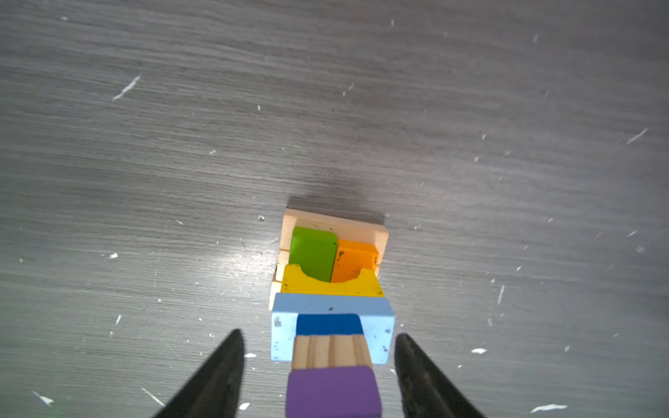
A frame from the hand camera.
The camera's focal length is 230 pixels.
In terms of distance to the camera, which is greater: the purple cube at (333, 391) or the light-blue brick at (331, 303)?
the light-blue brick
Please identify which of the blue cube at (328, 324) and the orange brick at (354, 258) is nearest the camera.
the blue cube
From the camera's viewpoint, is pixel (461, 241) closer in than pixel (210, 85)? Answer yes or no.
no
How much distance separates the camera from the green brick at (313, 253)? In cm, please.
15.2 cm
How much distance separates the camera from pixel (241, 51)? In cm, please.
14.3 cm
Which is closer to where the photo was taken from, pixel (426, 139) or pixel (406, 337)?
pixel (406, 337)
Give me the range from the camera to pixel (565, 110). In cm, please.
15.6 cm
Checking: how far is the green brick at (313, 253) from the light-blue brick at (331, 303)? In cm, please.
3.9 cm
